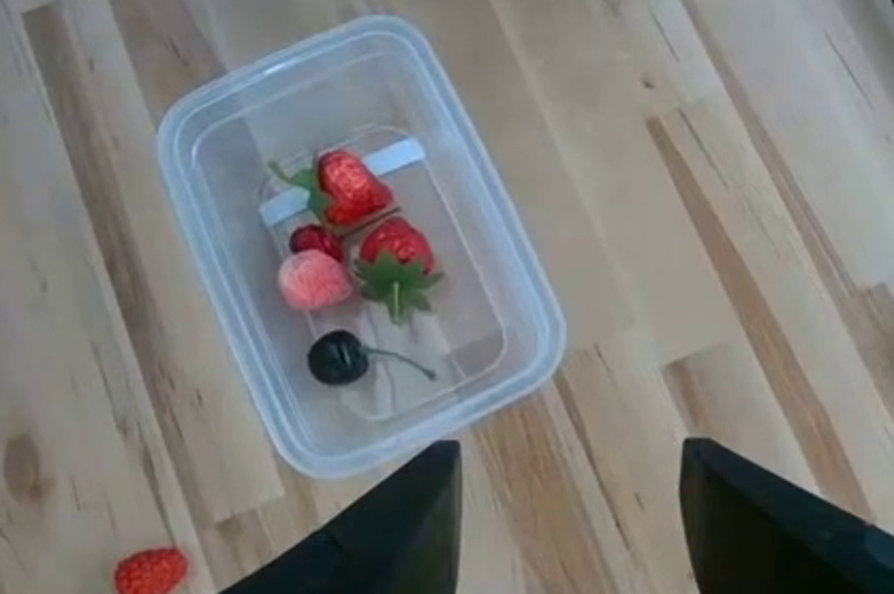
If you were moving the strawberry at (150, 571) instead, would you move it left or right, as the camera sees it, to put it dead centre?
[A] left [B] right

[B] right

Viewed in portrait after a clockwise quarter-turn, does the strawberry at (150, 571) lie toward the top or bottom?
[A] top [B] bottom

[A] top

